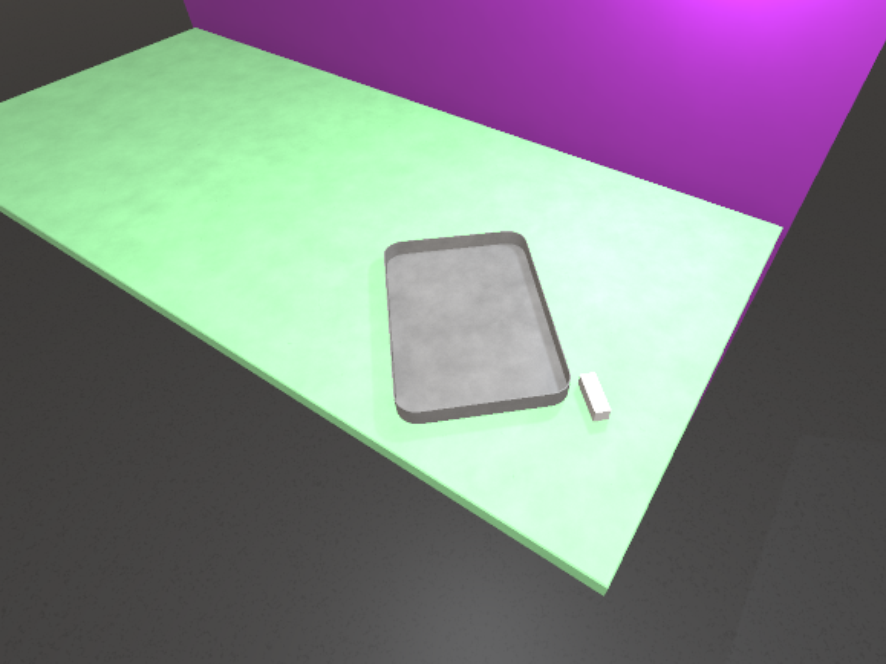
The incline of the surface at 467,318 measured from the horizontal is 0°.
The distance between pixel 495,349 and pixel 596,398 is 17.1 centimetres.
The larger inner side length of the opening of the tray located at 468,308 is 34.8 centimetres.
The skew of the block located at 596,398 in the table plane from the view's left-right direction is 81°.
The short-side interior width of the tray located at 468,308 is 24.1 centimetres.
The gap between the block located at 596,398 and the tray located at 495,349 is 1.4 centimetres.
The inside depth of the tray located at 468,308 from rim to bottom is 2.8 centimetres.
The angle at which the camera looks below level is 48°.
